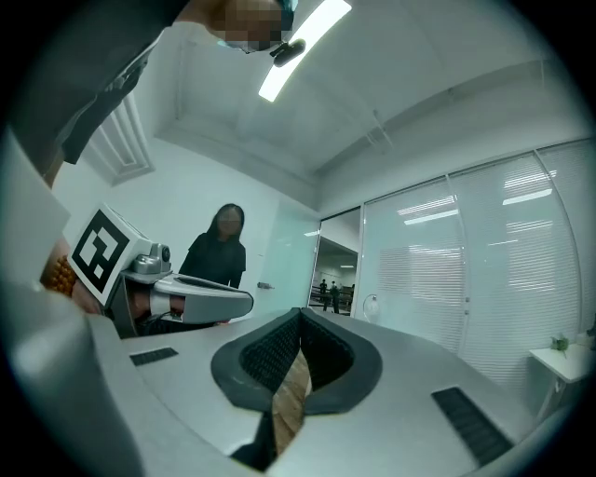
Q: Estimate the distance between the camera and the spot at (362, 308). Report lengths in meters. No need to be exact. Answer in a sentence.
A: Seen from the camera, the spot at (362, 308) lies at a depth of 1.3 meters.
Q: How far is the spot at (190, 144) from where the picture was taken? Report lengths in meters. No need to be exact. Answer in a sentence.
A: The picture puts the spot at (190, 144) at a depth of 1.5 meters.
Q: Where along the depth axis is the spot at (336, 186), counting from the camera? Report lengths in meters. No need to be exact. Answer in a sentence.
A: In camera coordinates, the spot at (336, 186) has a depth of 2.2 meters.
